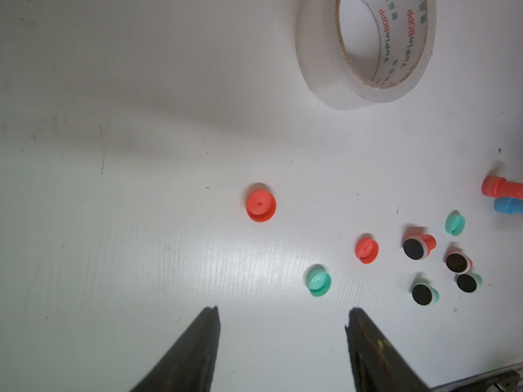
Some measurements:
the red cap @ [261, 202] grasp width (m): 0.026
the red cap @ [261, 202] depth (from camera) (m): 0.191
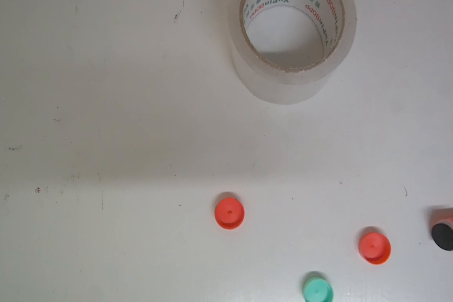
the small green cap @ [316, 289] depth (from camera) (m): 0.234
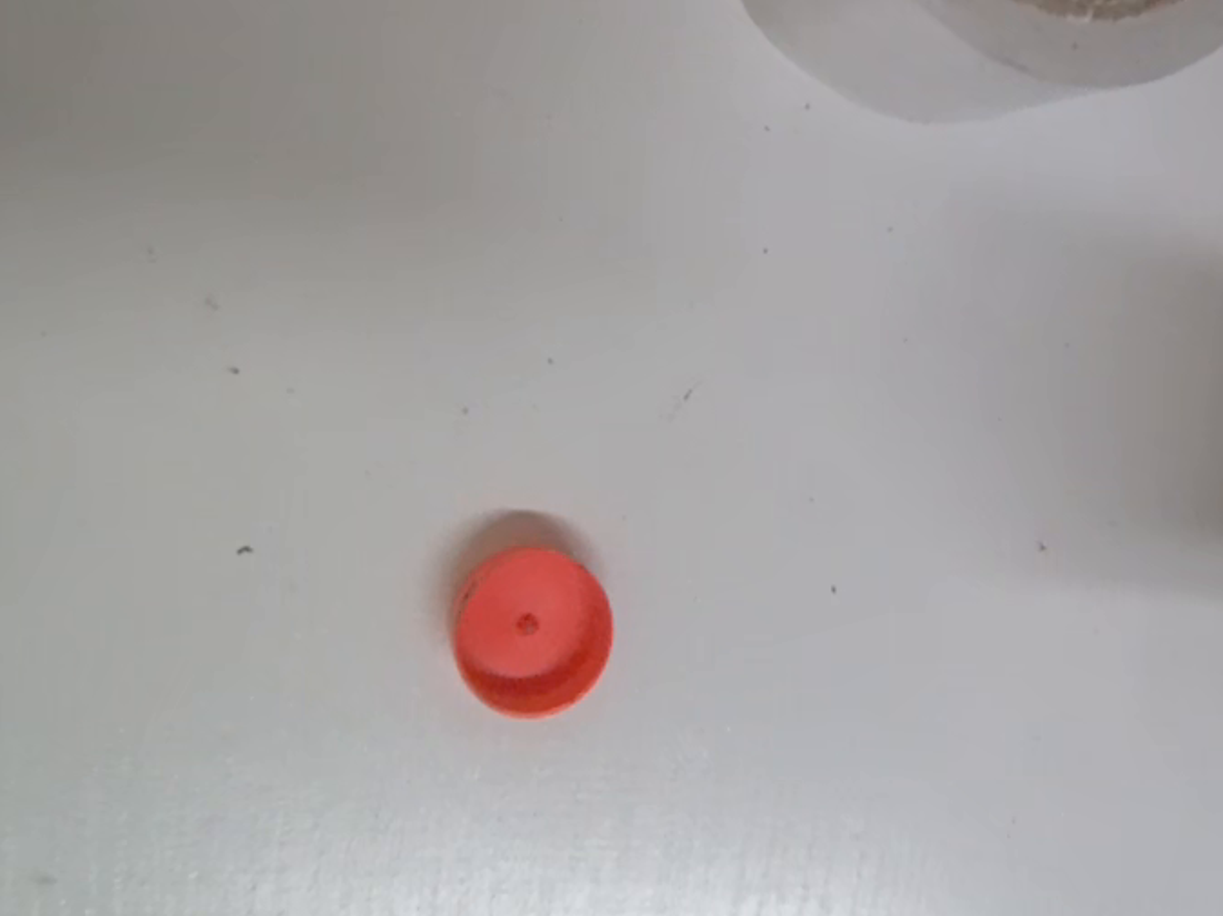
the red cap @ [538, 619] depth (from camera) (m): 0.204
